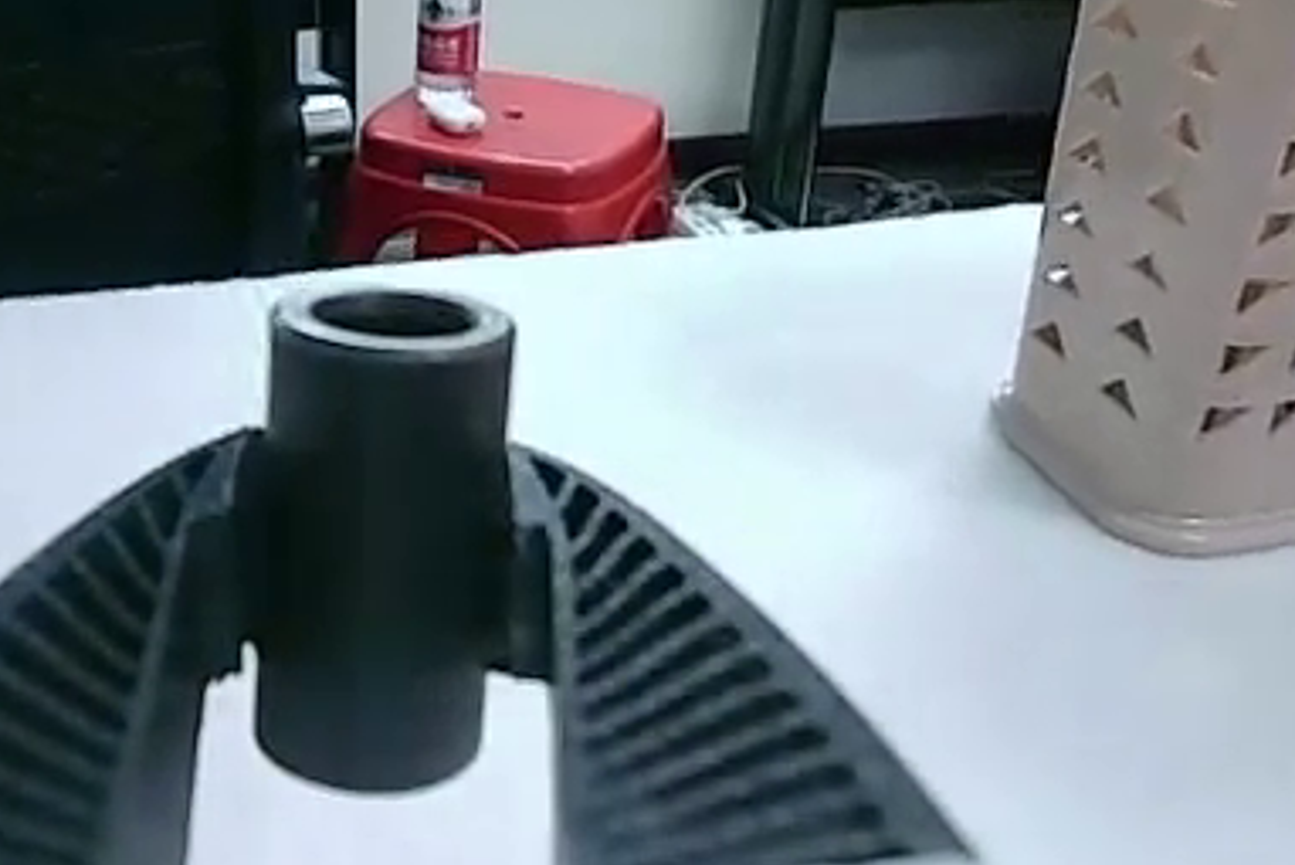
For the shortest reach from an image edge to the upright black sleeve @ (384, 622), should the arm enter from the right or left edge? -> left
Which half of the photo would a careless crop have to discard to lose the part of the beige perforated holder @ (1293, 239), left or right? -> right
